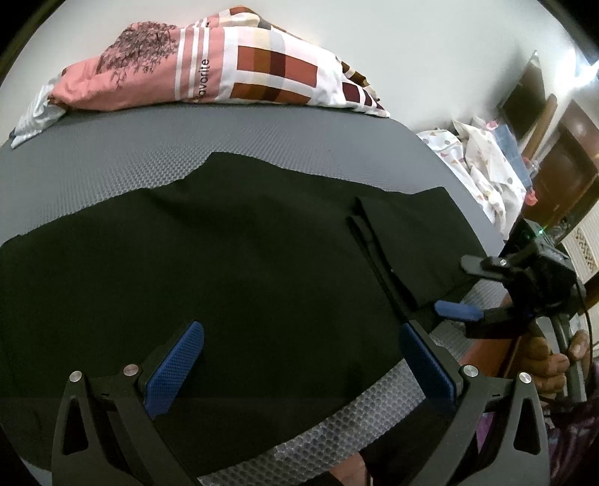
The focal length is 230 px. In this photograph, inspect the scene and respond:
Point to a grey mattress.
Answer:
[112,149]

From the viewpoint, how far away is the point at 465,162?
0.733 meters

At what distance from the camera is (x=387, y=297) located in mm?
192

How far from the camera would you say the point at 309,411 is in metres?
0.123

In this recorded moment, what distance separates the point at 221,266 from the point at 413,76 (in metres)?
0.877

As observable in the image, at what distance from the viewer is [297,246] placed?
18.1 cm

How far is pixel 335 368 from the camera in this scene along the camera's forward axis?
144 millimetres

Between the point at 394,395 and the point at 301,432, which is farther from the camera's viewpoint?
the point at 394,395

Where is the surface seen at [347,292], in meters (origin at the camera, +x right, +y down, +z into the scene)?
(0.038, 0.031, 0.178)

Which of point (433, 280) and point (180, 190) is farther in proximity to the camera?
point (433, 280)

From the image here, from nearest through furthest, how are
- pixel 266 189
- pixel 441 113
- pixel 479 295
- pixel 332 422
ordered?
1. pixel 332 422
2. pixel 266 189
3. pixel 479 295
4. pixel 441 113

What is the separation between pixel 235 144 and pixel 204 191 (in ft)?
0.408

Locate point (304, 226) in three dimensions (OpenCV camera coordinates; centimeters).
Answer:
(0.4, -2.2, 19.4)

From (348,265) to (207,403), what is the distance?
14.9cm

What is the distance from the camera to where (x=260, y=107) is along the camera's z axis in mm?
346

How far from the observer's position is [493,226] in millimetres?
443

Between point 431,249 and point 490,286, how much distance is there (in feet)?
0.573

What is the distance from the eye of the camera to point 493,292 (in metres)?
0.277
